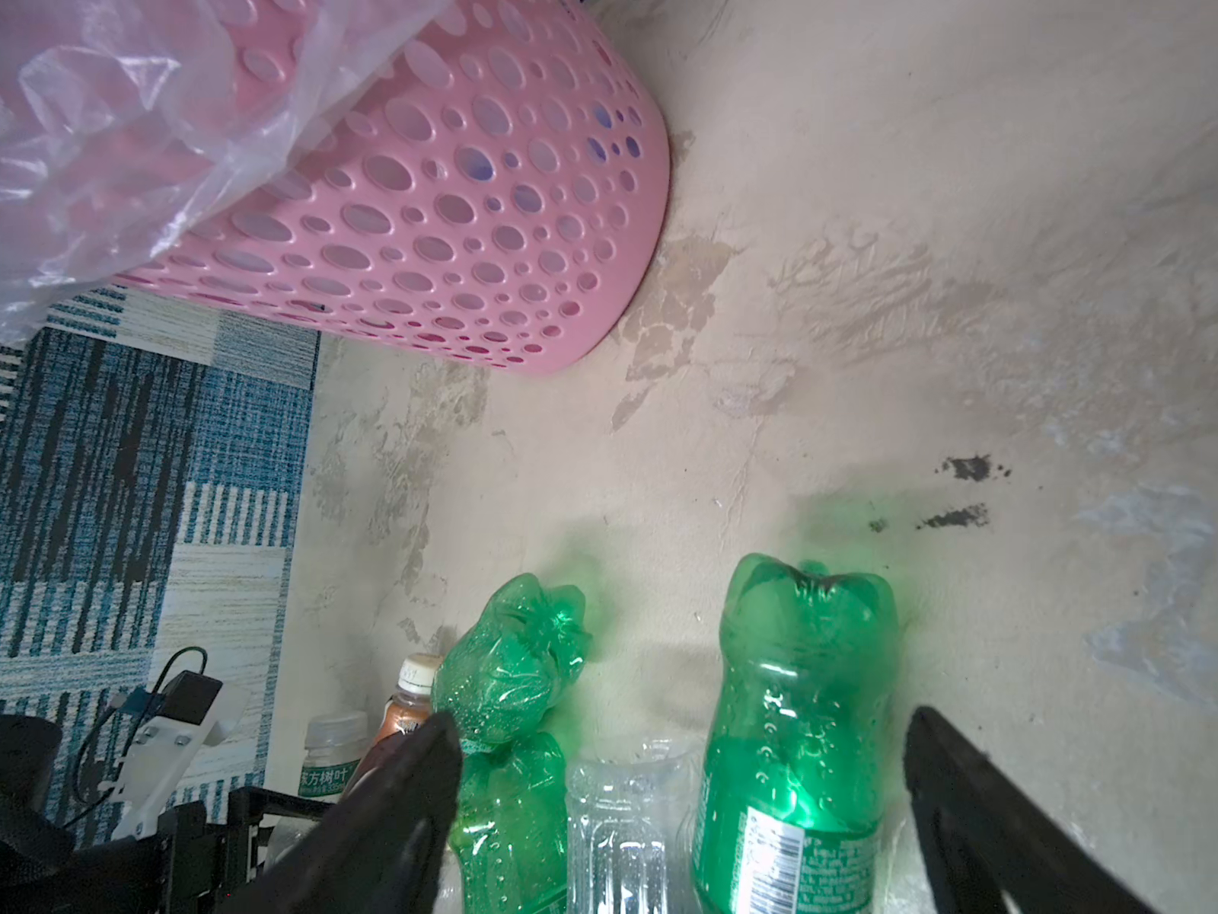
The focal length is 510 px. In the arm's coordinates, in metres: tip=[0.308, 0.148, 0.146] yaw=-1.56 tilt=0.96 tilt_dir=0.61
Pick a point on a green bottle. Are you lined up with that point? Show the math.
Green bottle: at (808, 630)
Spot straight below the gripper: (848, 687)
Error right in the picture ≈ -0.009 m
Error up in the picture ≈ 0.015 m
Picture right, in the arm's axes = (cos(yaw), sin(yaw)) = (cos(-1.56), sin(-1.56)) = (0.011, -1.000)
Picture up, in the arm's axes = (-sin(yaw), cos(yaw)) = (1.000, 0.011)
Move = error right × picture right + error up × picture up = -0.009 × (0.011, -1.000) + 0.015 × (1.000, 0.011) = (0.015, 0.009) m
New position = tip + move = (0.308, 0.148) + (0.015, 0.009) = (0.323, 0.157) m
Distance to move = √(0.015² + 0.009²) = 0.017 m
Lined up (within 0.02 m)? 0.017 < 0.02, so yes
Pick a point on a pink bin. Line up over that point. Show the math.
Pink bin: at (463, 223)
Spot straight below the gripper: (848, 687)
Error right in the picture ≈ -0.126 m
Error up in the picture ≈ 0.172 m
Picture right, in the arm's axes = (cos(yaw), sin(yaw)) = (cos(-1.56), sin(-1.56)) = (0.011, -1.000)
Picture up, in the arm's axes = (-sin(yaw), cos(yaw)) = (1.000, 0.011)
Move = error right × picture right + error up × picture up = -0.126 × (0.011, -1.000) + 0.172 × (1.000, 0.011) = (0.171, 0.128) m
New position = tip + move = (0.308, 0.148) + (0.171, 0.128) = (0.479, 0.276) m
Distance to move = √(0.171² + 0.128²) = 0.214 m
Already lined up (within 0.02 m)? 0.214 ≥ 0.02, so no
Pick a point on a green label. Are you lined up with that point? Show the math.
Green label: at (320, 782)
Spot straight below the gripper: (848, 687)
Error right in the picture ≈ -0.416 m
Error up in the picture ≈ -0.097 m
Picture right, in the arm's axes = (cos(yaw), sin(yaw)) = (cos(-1.56), sin(-1.56)) = (0.011, -1.000)
Picture up, in the arm's axes = (-sin(yaw), cos(yaw)) = (1.000, 0.011)
Move = error right × picture right + error up × picture up = -0.416 × (0.011, -1.000) + (-0.097) × (1.000, 0.011) = (-0.102, 0.415) m
New position = tip + move = (0.308, 0.148) + (-0.102, 0.415) = (0.206, 0.563) m
Distance to move = √((-0.102)² + 0.415²) = 0.427 m
Lined up (within 0.02 m)? 0.427 ≥ 0.02, so no
